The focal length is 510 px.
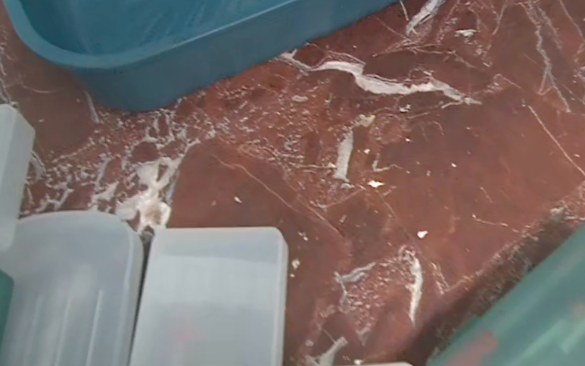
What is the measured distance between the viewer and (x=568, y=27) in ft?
1.164

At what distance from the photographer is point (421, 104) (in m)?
0.336

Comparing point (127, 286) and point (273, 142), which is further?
point (273, 142)

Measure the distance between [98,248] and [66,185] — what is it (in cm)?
5.6

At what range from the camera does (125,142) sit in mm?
339

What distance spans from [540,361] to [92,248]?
0.236m

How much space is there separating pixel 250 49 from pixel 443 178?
14.4 cm

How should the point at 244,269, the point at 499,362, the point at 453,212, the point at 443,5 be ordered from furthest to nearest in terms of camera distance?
the point at 443,5
the point at 453,212
the point at 244,269
the point at 499,362

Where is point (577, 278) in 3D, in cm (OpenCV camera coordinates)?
(15.2, 4.7, 25.7)

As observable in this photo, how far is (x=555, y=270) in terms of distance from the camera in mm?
260

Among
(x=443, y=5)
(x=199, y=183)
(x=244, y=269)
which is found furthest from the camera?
(x=443, y=5)

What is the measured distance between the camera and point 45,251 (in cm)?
29.7

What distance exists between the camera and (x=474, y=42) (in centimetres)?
35.5

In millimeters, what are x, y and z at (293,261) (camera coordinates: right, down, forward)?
(3, 40, 302)

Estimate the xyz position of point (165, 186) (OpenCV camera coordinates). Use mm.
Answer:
(-73, 0, 326)

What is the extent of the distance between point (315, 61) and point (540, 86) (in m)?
0.163

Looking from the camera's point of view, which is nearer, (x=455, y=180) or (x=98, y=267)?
(x=98, y=267)

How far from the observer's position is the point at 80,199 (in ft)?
1.072

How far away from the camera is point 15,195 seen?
30.0 centimetres

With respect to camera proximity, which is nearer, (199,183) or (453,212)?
(453,212)

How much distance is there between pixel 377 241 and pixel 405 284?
2.8cm

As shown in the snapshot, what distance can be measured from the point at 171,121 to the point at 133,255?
88mm

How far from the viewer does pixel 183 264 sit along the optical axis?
0.282 meters
